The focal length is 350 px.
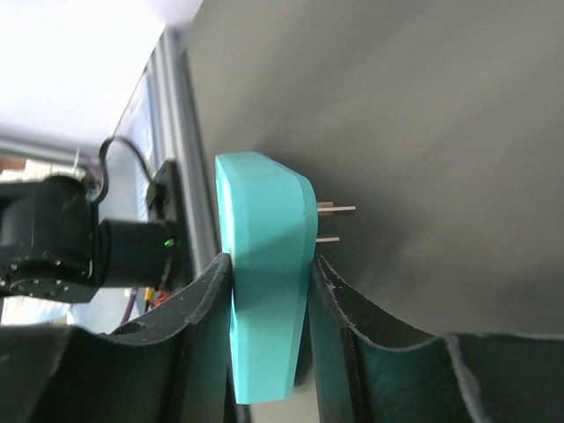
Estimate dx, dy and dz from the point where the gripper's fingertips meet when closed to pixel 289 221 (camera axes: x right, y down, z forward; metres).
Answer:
(0.006, -0.018, -0.025)

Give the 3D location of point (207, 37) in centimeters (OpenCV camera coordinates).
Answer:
(-7.5, -17.9, 34.8)

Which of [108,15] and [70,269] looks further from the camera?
[108,15]

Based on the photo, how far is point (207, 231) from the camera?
12.16 inches

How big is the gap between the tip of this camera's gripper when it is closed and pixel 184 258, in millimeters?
185

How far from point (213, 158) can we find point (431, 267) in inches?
8.51

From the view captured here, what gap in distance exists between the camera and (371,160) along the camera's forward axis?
0.175 meters

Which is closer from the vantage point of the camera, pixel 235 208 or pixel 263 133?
pixel 235 208

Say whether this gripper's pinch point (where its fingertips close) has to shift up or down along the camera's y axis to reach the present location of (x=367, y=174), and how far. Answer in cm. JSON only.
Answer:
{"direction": "up", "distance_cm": 4.1}

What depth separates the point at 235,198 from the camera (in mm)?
124

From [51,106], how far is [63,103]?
19 millimetres

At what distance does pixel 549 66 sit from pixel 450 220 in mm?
63

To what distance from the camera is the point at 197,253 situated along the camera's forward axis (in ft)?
0.983

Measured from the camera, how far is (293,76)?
23.2cm

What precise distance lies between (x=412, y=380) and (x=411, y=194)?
0.122 metres

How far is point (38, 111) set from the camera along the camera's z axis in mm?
525

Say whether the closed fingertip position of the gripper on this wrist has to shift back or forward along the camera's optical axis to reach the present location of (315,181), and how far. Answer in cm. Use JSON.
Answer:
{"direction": "forward", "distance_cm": 5.6}

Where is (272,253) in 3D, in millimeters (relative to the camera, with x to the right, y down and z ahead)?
(-3, 14, 126)

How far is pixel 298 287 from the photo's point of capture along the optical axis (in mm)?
137

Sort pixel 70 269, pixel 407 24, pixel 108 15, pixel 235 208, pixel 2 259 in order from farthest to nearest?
pixel 108 15 → pixel 70 269 → pixel 2 259 → pixel 407 24 → pixel 235 208

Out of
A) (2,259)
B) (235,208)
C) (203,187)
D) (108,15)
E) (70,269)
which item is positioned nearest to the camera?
(235,208)

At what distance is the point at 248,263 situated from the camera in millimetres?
126

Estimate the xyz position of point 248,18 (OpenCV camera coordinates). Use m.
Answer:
(-0.028, -0.164, 0.287)

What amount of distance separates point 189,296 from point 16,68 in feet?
1.769

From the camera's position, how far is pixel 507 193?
4.95 inches

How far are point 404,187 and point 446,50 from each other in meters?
0.062

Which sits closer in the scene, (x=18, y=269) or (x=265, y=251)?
(x=265, y=251)
